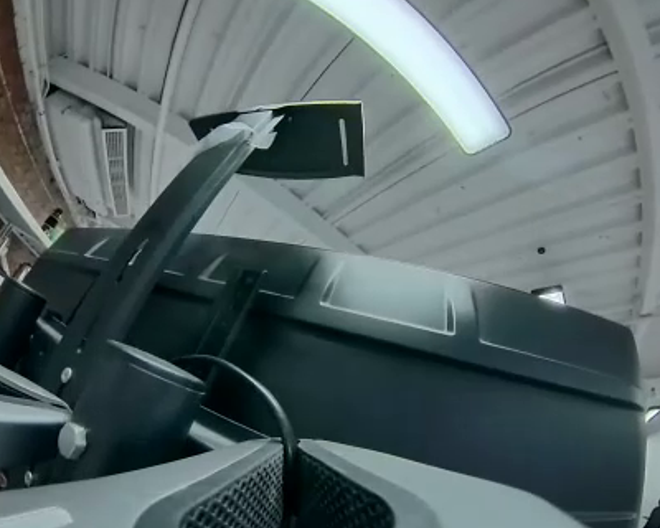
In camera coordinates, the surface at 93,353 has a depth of 0.11 m.
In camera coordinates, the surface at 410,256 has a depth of 1.97 m.
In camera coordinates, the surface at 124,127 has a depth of 1.31 m.
